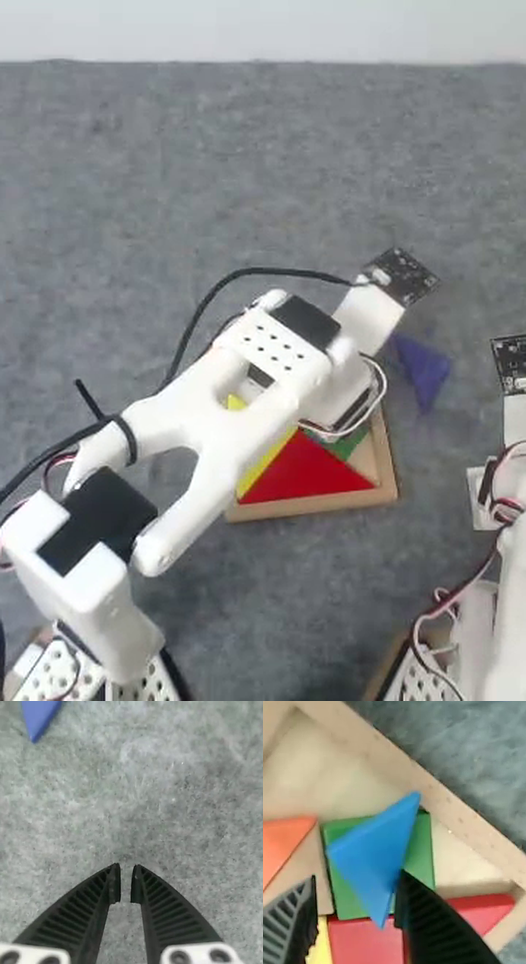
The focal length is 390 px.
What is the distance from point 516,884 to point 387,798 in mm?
51

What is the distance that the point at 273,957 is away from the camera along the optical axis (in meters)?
0.09

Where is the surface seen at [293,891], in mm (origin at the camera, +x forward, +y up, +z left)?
(108, -17, 29)

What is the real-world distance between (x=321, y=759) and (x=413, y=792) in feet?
0.10

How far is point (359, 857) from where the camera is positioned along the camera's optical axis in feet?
0.38

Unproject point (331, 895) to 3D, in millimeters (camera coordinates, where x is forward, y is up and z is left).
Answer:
(131, -22, 21)

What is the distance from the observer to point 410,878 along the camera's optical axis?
0.12m

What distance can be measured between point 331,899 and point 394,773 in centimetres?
4.9

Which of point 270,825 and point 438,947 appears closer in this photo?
point 438,947

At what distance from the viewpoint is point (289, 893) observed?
4.21 inches

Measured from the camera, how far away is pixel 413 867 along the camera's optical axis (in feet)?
0.42

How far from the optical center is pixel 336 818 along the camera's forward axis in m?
0.12

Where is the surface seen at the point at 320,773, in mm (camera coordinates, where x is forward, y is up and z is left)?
(115, 18, 22)

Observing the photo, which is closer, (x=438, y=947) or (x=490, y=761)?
(x=438, y=947)

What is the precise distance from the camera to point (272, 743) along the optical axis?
0.360 feet

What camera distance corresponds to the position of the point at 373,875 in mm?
119

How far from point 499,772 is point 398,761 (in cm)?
3.1

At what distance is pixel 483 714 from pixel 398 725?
24 mm

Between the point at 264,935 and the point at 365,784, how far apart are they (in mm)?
52

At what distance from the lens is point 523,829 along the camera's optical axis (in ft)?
0.42

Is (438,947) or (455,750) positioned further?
(455,750)
